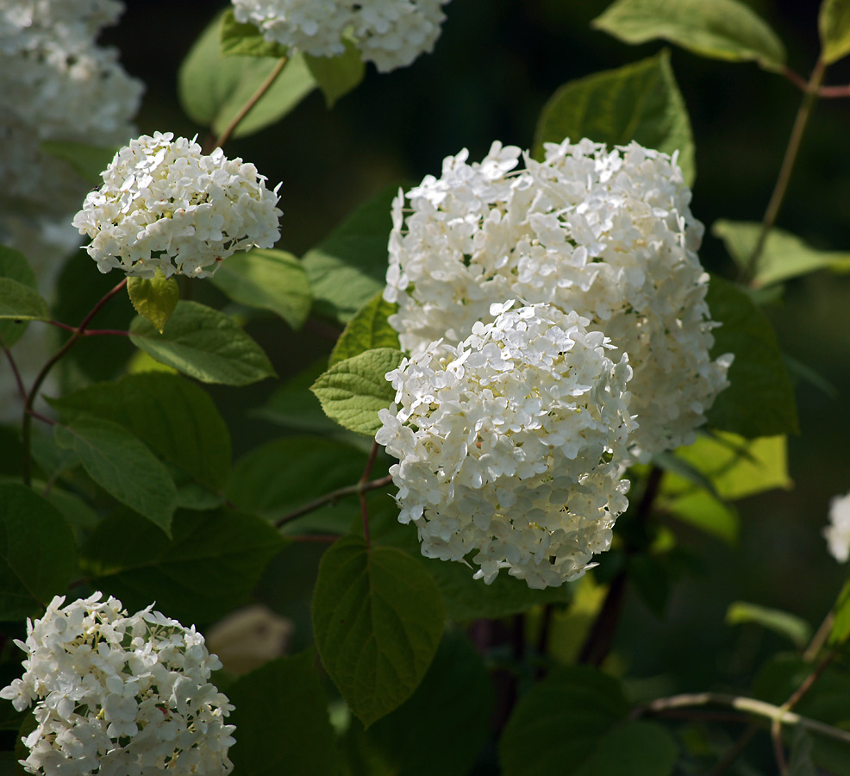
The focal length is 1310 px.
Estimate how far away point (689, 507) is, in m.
0.944
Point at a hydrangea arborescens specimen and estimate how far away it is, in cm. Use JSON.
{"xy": [567, 266], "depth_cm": 61.9}
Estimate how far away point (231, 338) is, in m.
0.637
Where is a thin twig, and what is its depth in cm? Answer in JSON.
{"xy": [785, 166], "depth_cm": 85.1}
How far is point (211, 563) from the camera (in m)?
0.666
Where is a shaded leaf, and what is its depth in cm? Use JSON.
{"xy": [182, 562], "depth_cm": 66.7}
